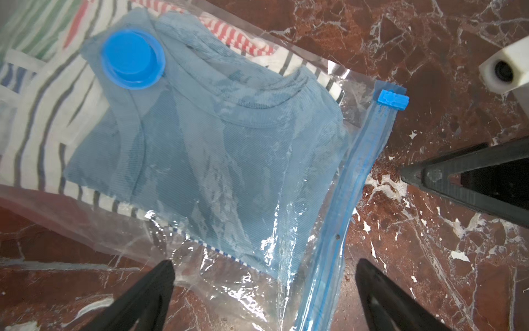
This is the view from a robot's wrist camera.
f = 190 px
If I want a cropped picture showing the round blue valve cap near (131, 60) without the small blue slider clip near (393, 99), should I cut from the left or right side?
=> right
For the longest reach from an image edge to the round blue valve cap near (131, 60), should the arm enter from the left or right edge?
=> right
